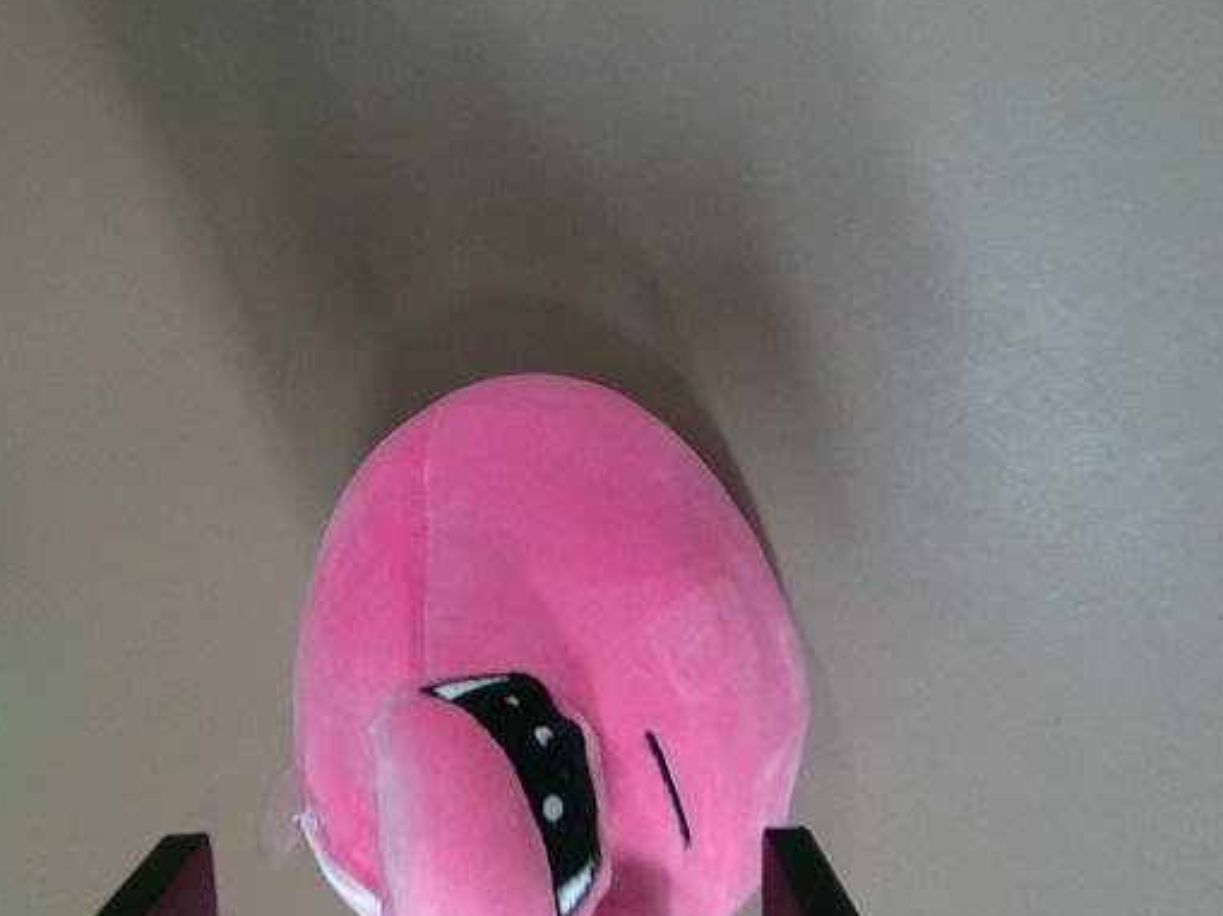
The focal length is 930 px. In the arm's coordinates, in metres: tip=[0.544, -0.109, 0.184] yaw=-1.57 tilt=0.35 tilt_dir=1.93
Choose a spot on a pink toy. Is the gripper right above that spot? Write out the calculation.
Pink toy: at (553, 691)
Spot straight below the gripper: (489, 847)
Gap right in the image ≈ -0.001 m
Gap up in the image ≈ 0.012 m
Image right, in the arm's axes = (cos(yaw), sin(yaw)) = (cos(-1.57), sin(-1.57)) = (0.001, -1.000)
Image up, in the arm's axes = (-sin(yaw), cos(yaw)) = (1.000, 0.001)
Move = gap right × image right + gap up × image up = -0.001 × (0.001, -1.000) + 0.012 × (1.000, 0.001) = (0.012, 0.001) m
Goal = tip + move = (0.544, -0.109) + (0.012, 0.001) = (0.556, -0.108) m
Length of the move = √(0.012² + 0.001²) = 0.012 m
Lined up (within 0.02 m)? 0.012 < 0.02, so yes
